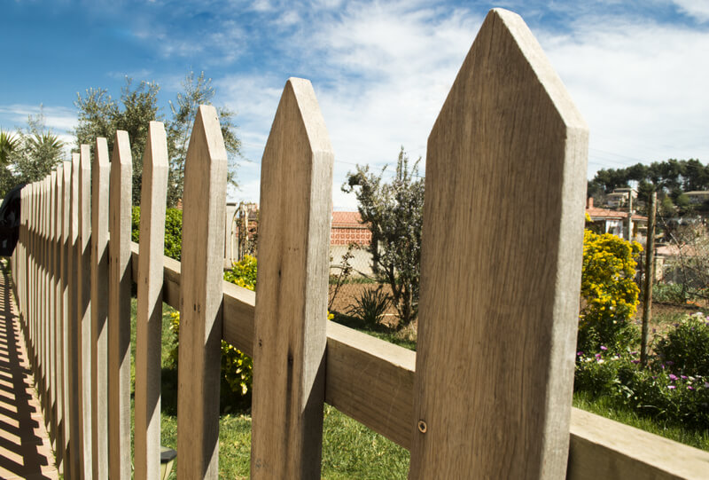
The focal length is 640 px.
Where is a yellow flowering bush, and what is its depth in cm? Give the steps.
Location: (229, 352)
Endpoints: (227, 407), (245, 256)
Size in pixels = sqrt((245 - 227)^2 + (407 - 256)^2) = 152 px
True size ≈ 112.1 cm
Depth = focal length * true size / size in pixels = 640 * 112.1 / 152 = 472.0 cm
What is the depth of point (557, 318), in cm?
175.4
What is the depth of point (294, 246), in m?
2.039
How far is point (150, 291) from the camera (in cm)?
247.3
